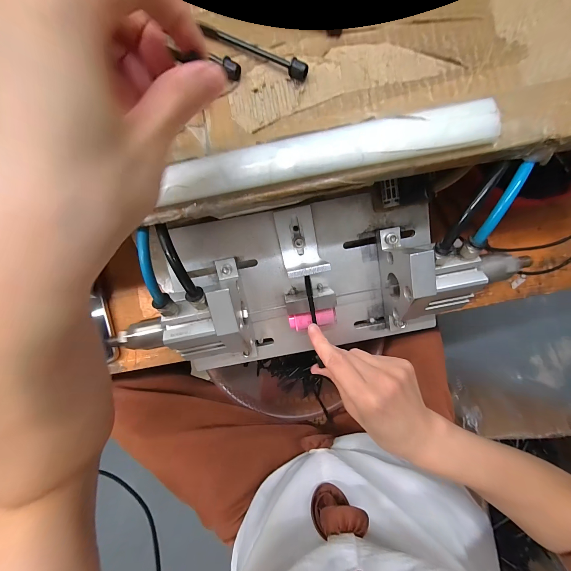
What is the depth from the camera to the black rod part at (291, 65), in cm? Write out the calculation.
Edge pixels: (199, 23), (307, 76)
Real span across the line of sight ≈ 8.7 cm
Span in the image = sqrt((307 - 199)^2 + (76 - 23)^2) = 120 px
Focal length ≈ 250 px
Distance from the camera = focal length * real span / span in the image = 250 * 8.7 / 120 = 18.1 cm
